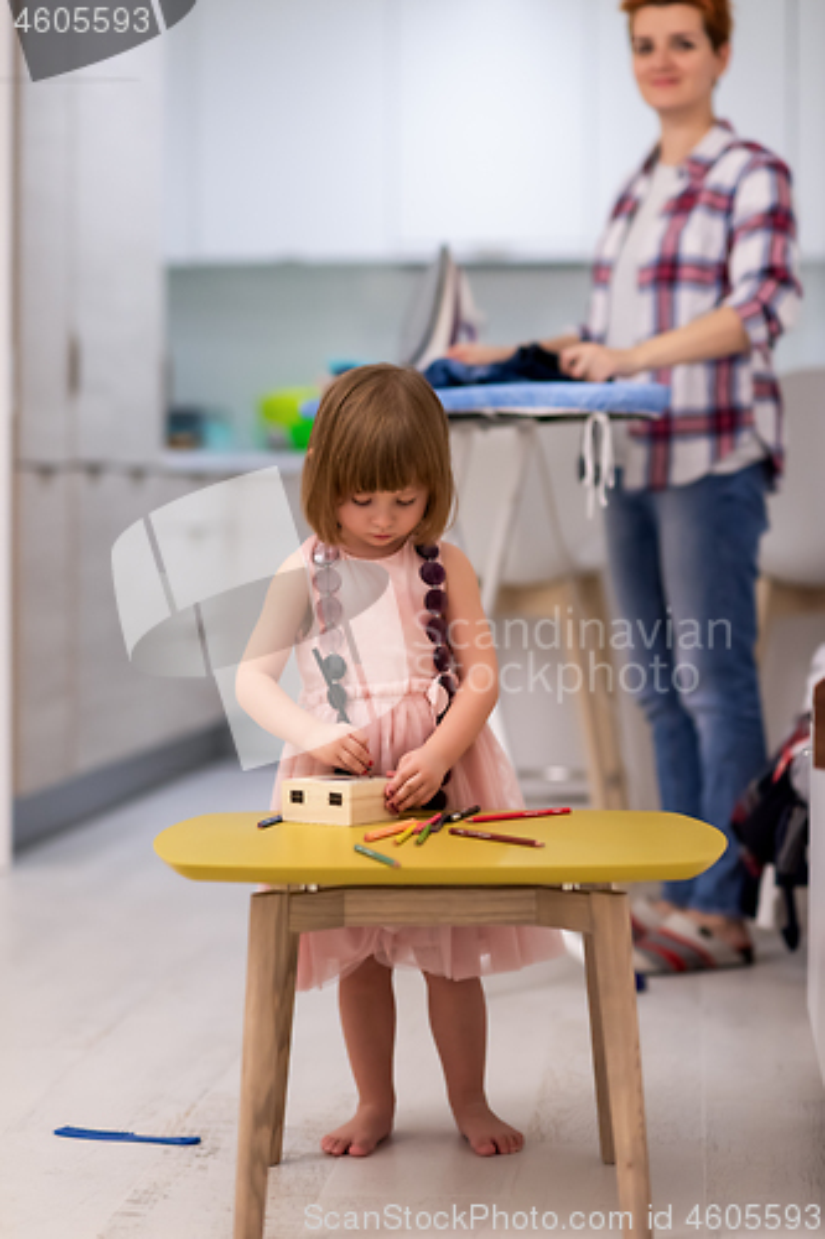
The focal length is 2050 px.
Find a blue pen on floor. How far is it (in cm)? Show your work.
Location: (127, 1136)
Edge pixels: (55, 1131), (199, 1141)
Span in the image = sqrt((199 - 55)^2 + (1141 - 1131)^2) = 144 px
Actual span ≈ 18.2 cm
Distance = focal length * actual span / span in the image = 2050 * 18.2 / 144 = 259.1 cm
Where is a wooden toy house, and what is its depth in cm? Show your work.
Location: (333, 801)
Edge pixels: (281, 799), (382, 801)
Span in the image = sqrt((382 - 281)^2 + (801 - 799)^2) = 101 px
Actual span ≈ 11.4 cm
Distance = focal length * actual span / span in the image = 2050 * 11.4 / 101 = 231.4 cm
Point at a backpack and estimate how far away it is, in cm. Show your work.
Location: (776, 831)
Edge pixels: (786, 945), (806, 714)
Span in the image = sqrt((806 - 786)^2 + (945 - 714)^2) = 232 px
Actual span ≈ 35.2 cm
Distance = focal length * actual span / span in the image = 2050 * 35.2 / 232 = 311.0 cm
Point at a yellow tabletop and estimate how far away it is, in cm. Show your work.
Location: (442, 851)
Edge pixels: (159, 856), (724, 846)
Span in the image = sqrt((724 - 159)^2 + (856 - 846)^2) = 565 px
Actual span ≈ 59.1 cm
Distance = focal length * actual span / span in the image = 2050 * 59.1 / 565 = 214.4 cm
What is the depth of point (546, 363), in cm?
320.4
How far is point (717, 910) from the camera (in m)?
3.440
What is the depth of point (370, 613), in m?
2.487
